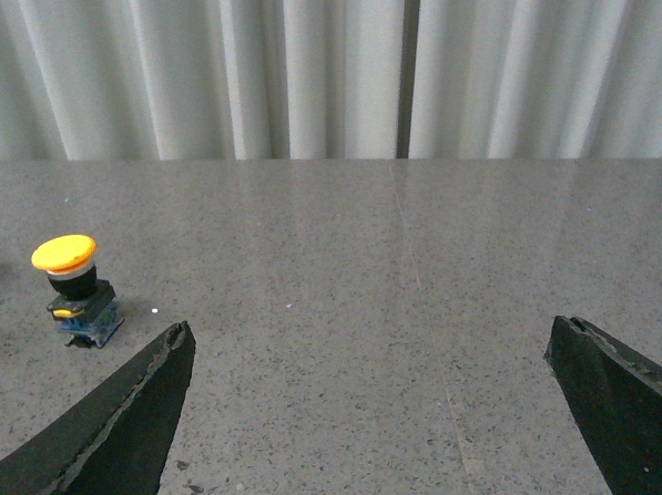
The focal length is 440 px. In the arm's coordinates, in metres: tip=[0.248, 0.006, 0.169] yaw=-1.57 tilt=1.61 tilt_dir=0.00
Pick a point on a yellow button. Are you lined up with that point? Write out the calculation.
Yellow button: at (64, 254)
Where the gripper would land, going straight down: below the picture
Error right in the picture ≈ -0.182 m
Error up in the picture ≈ 0.173 m
Picture right, in the arm's axes = (cos(yaw), sin(yaw)) = (cos(-1.57), sin(-1.57)) = (0.001, -1.000)
Picture up, in the arm's axes = (-sin(yaw), cos(yaw)) = (1.000, 0.001)
Move = error right × picture right + error up × picture up = -0.182 × (0.001, -1.000) + 0.173 × (1.000, 0.001) = (0.173, 0.182) m
New position = tip + move = (0.248, 0.006) + (0.173, 0.182) = (0.421, 0.188) m
Length of the move = √(0.173² + 0.182²) = 0.251 m
Lined up (within 0.02 m)? 0.251 ≥ 0.02, so no
